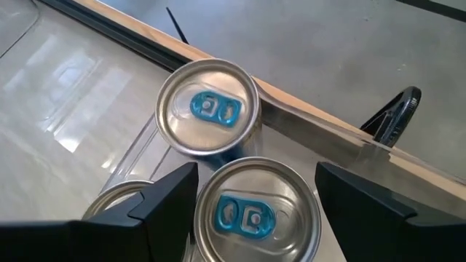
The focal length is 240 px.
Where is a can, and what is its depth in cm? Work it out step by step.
Pixel: (207, 105)
Opposite edges: (205, 60), (210, 165)
Size in pixels = √((210 − 205)² + (165 − 60)²) = 105 px
Actual size ≈ 5.2 cm
Depth = focal length × actual size / size in pixels = 240 × 5.2 / 105 = 11.9 cm
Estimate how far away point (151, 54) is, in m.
0.29
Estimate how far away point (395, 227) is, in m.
0.06
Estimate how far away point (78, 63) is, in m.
0.30
